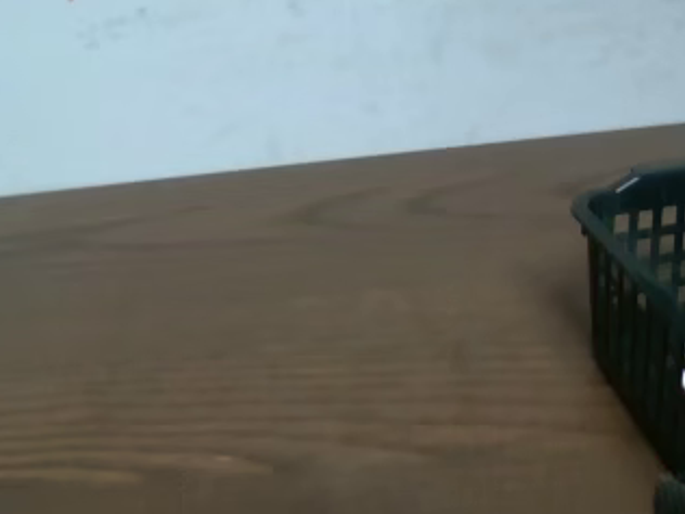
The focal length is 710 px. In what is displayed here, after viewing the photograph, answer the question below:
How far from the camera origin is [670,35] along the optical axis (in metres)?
0.572

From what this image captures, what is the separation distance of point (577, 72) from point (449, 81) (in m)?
0.105

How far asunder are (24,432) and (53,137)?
32.5cm

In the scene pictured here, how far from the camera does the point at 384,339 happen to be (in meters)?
0.399

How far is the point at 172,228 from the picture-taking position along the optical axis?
0.544 meters

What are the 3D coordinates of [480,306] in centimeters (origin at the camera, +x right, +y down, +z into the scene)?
(8.0, 2.9, 41.6)

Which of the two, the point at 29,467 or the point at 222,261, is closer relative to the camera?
the point at 29,467

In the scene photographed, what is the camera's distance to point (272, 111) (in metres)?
0.593

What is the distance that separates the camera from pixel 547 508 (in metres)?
0.292

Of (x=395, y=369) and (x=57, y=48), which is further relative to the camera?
(x=57, y=48)

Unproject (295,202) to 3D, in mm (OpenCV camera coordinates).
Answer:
(-37, -43, 557)

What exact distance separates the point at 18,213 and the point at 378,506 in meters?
0.446

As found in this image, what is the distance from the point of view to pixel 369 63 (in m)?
0.573

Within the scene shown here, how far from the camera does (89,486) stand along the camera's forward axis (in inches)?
12.81

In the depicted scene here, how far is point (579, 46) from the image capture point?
57.2 cm

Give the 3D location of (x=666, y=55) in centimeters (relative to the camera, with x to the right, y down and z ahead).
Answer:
(26.2, -16.3, 58.0)

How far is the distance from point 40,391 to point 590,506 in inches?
11.45

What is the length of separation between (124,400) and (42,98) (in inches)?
12.88

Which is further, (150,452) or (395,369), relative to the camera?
(395,369)

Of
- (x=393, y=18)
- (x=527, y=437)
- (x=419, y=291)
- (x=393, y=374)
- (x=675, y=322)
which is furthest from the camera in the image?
(x=393, y=18)

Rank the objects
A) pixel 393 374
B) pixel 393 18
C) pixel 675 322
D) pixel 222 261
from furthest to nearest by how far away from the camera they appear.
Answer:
pixel 393 18, pixel 222 261, pixel 393 374, pixel 675 322

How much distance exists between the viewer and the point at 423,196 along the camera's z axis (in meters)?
0.545

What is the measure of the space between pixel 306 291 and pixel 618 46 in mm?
334
